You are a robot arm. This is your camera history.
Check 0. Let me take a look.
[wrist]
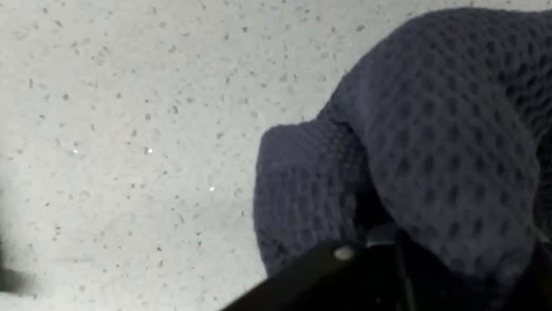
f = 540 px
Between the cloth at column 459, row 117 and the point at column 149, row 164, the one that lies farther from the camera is the point at column 149, row 164.
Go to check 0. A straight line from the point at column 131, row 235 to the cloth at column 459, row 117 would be 18.0 cm long.
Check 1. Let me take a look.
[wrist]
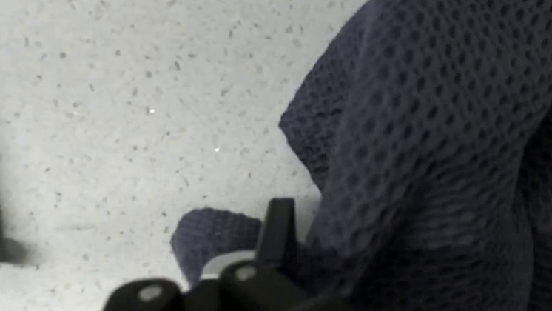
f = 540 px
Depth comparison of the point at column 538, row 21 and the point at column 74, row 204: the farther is the point at column 74, row 204.
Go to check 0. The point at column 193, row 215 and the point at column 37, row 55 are 9.2 cm apart.
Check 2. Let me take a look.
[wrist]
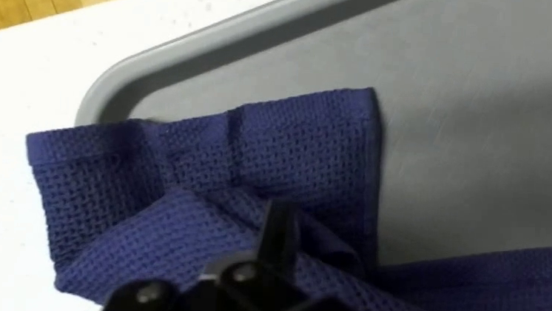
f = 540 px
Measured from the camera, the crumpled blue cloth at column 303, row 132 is 28.3 cm away.
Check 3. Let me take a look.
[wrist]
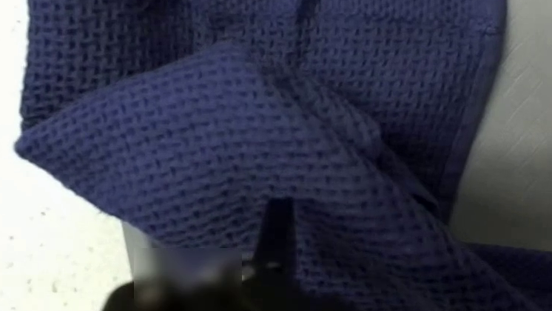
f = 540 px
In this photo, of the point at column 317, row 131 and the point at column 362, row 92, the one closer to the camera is the point at column 317, row 131.
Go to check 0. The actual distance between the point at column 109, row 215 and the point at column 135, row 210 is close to 1.2 cm.
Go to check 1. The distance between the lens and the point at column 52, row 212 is 24.9 cm.
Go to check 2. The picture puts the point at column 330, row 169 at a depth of 28.1 cm.
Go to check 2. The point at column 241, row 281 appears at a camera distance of 11.0 cm.
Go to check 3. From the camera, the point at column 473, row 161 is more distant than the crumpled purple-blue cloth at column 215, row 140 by 4.4 cm.
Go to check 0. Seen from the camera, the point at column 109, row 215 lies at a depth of 25.2 cm.
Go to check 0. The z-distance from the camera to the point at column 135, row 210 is 25.0 cm.
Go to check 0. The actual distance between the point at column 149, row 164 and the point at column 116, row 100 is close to 3.0 cm.
